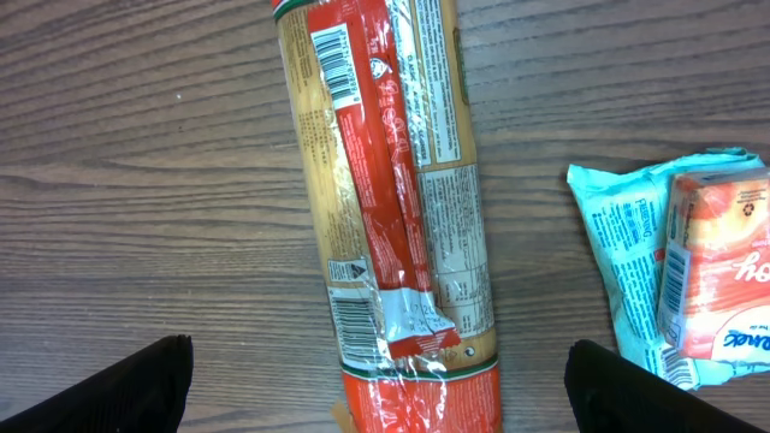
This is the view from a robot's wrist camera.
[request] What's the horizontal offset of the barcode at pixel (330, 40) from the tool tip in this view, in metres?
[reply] Left 0.022 metres.
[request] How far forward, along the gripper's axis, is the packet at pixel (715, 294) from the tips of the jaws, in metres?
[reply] 0.052 metres.
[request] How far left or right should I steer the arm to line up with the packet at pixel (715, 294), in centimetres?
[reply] Right 12.9 centimetres.
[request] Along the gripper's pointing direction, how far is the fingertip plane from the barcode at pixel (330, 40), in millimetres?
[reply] 104 millimetres.
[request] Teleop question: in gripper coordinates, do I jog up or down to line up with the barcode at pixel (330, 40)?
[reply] Up.
